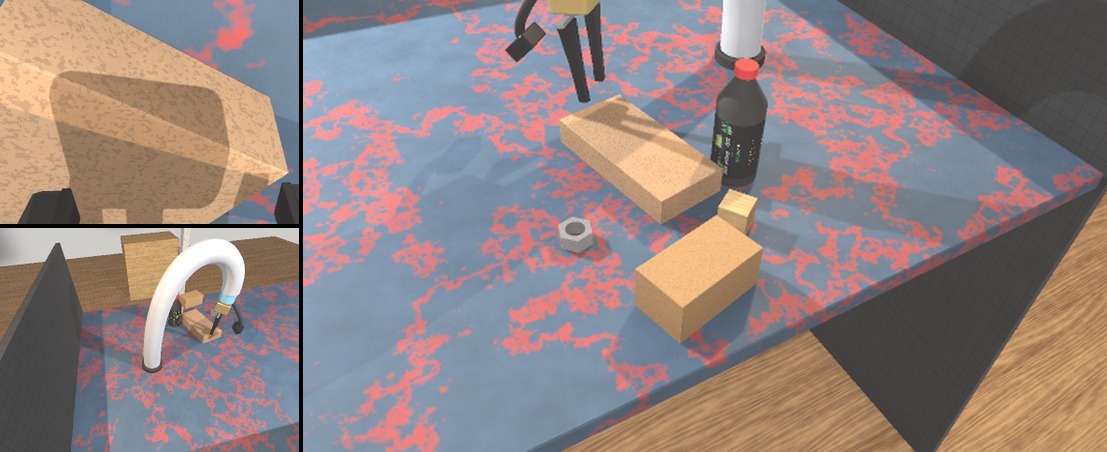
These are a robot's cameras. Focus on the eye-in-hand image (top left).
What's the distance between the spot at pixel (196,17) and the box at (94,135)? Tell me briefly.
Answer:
My estimate is 56 millimeters.
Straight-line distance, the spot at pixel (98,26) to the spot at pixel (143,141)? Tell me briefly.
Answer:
42 millimeters
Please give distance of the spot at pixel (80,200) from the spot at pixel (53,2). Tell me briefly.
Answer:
Close to 78 millimeters.
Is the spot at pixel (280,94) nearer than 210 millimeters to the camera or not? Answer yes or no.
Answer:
yes
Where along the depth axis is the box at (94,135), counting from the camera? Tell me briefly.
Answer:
Roughly 117 millimeters from the viewpoint.
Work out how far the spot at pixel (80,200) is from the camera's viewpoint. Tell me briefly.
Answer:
Looks like 149 millimeters.
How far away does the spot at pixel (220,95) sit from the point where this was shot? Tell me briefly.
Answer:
Roughly 135 millimeters.
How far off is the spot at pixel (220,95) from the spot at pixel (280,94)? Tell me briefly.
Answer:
Just about 36 millimeters.
